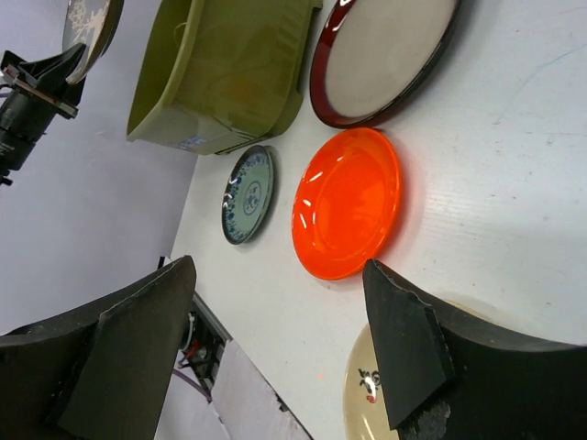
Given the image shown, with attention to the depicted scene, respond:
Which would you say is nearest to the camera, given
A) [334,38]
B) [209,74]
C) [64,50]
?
[209,74]

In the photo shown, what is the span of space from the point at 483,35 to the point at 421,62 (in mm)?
56

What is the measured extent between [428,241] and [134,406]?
235 mm

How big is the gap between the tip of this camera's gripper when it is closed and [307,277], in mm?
246

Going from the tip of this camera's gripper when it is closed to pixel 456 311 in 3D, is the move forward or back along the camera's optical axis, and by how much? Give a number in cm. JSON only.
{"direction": "back", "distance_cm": 6.0}

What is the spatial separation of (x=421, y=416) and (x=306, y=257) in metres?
0.292

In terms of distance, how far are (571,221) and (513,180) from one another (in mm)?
44

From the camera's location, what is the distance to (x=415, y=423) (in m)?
0.087

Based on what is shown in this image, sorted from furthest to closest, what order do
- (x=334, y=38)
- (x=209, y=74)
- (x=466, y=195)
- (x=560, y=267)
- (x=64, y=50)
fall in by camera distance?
(x=64, y=50) > (x=334, y=38) > (x=209, y=74) > (x=466, y=195) > (x=560, y=267)

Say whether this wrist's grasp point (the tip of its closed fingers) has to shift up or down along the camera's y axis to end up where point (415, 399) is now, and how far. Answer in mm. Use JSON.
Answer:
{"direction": "down", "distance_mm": 25}

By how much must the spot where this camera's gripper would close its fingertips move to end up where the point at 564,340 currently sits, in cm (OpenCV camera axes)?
(15.1, 4.5, 4.0)

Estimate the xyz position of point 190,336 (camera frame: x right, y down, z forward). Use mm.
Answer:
(-172, 185, 594)

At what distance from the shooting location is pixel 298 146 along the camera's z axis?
0.469 metres

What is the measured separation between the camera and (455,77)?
28.5 centimetres

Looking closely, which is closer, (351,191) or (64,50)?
(351,191)

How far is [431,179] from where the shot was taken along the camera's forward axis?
284 millimetres

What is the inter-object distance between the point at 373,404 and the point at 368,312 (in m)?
0.175

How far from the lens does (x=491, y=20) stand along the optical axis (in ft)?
0.879

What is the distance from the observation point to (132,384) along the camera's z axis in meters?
0.091

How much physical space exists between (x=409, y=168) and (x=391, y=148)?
0.076 ft

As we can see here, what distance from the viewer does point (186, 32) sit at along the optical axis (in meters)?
0.375

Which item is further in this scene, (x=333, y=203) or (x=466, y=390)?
(x=333, y=203)

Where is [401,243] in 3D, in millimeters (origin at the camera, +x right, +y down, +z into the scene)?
(88, 15, 295)

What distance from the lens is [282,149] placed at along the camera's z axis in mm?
504

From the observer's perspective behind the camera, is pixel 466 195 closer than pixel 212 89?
Yes

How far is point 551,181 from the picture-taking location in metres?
0.211

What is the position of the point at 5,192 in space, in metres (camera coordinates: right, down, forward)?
(-0.576, -0.067, 0.710)
